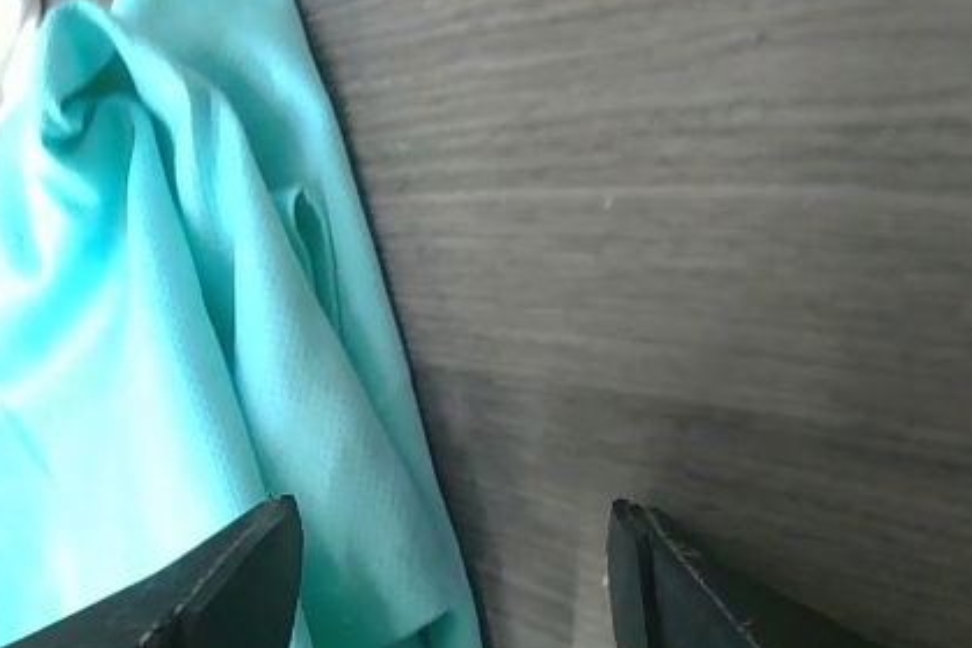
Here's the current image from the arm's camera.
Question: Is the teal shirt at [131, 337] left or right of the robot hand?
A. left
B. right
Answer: A

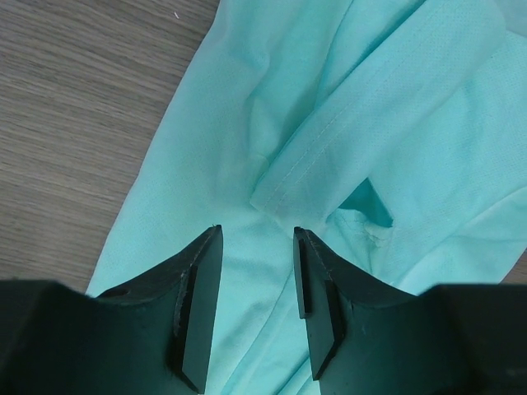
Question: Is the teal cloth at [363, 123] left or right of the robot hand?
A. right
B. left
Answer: A

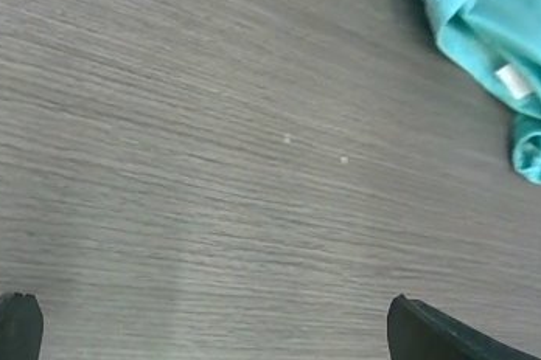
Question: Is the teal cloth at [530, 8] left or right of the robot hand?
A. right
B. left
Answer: A

